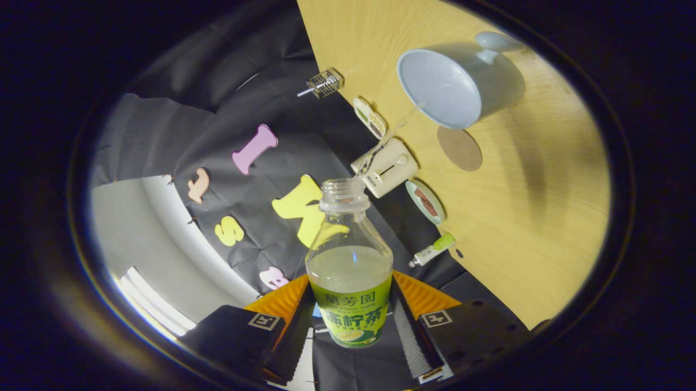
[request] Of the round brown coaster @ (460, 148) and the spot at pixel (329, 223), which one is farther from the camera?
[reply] the round brown coaster @ (460, 148)
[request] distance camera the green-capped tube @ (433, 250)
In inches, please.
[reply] 22.1 in
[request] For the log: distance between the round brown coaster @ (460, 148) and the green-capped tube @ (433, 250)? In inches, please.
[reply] 17.4 in
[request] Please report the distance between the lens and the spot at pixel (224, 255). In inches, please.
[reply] 39.7 in
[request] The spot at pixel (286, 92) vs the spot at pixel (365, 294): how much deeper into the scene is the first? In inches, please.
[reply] 23.1 in
